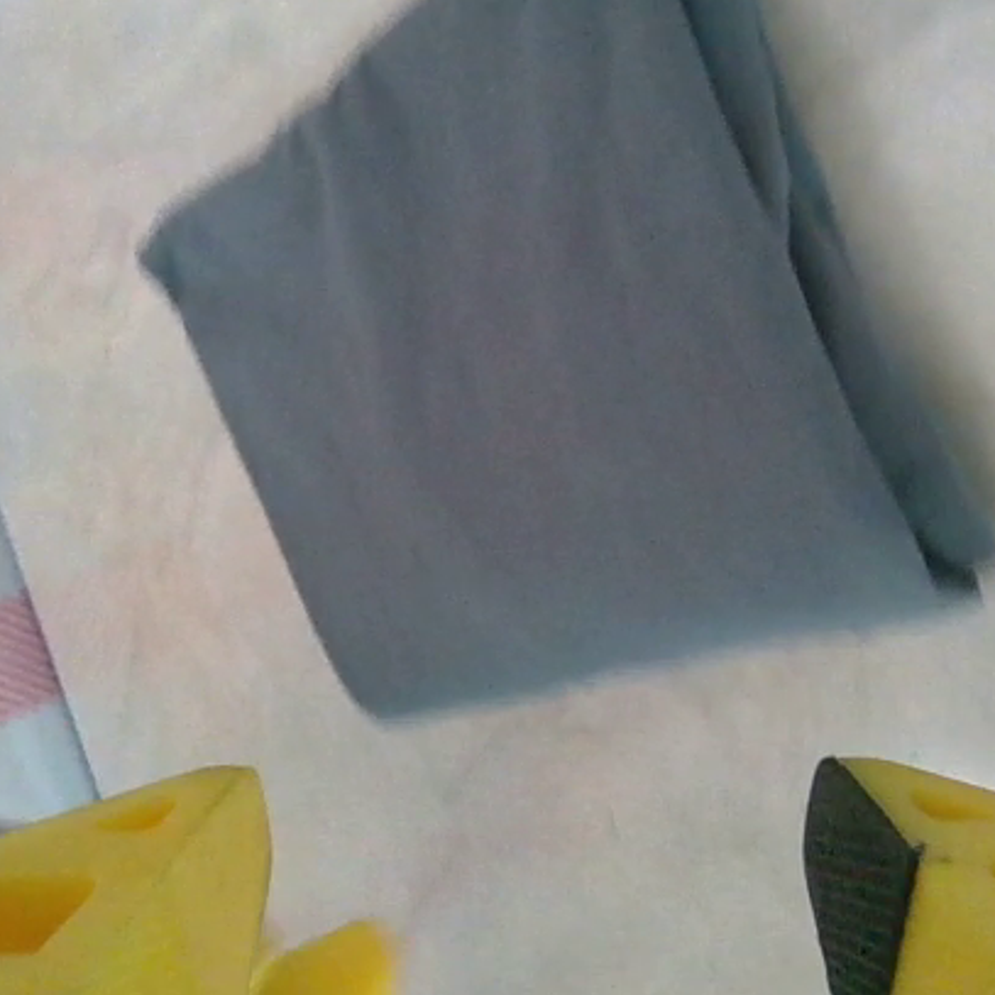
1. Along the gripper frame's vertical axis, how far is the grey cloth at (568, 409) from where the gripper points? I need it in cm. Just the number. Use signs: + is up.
-2.8
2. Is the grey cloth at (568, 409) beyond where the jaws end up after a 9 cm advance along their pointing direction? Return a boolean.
True
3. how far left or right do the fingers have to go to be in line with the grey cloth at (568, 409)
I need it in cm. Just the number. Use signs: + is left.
-1.0
